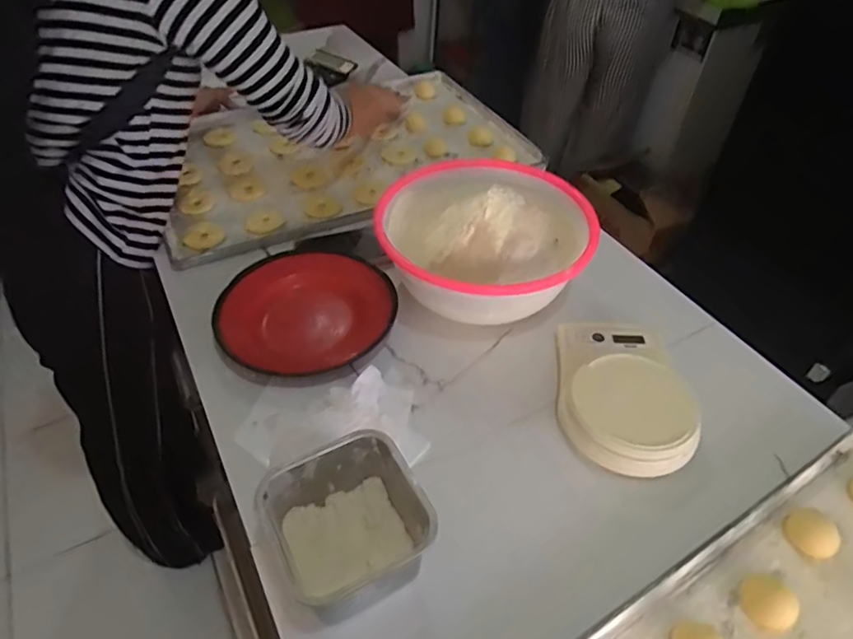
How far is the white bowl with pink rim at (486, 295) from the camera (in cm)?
71.7
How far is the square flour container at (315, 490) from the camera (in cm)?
46.8
